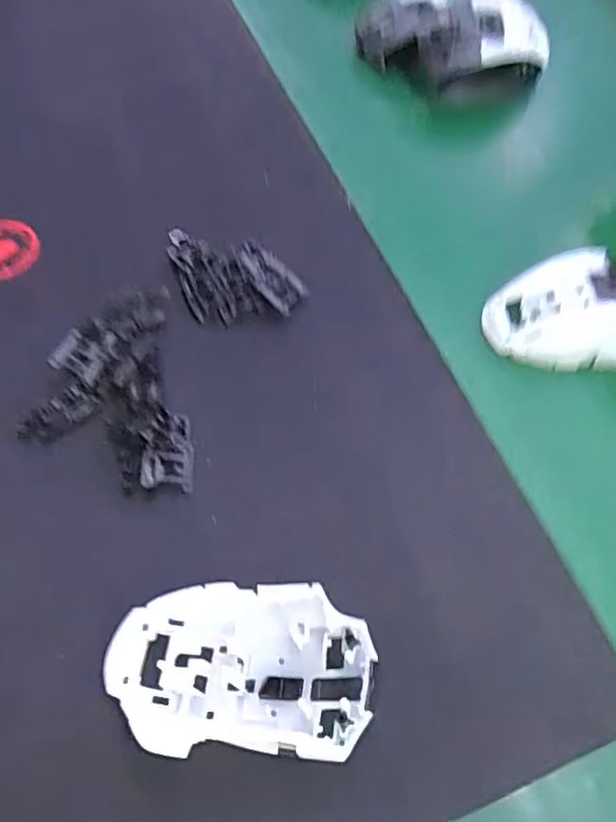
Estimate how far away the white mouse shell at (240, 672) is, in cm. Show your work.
Opposite edges: (103, 667), (373, 674)
True size ≈ 12.1 cm
Apparent size = √((373 - 103)² + (674 - 667)²) = 270 px
Focal length ≈ 600 px
Depth = focal length × true size / apparent size = 600 × 12.1 / 270 = 26.9 cm
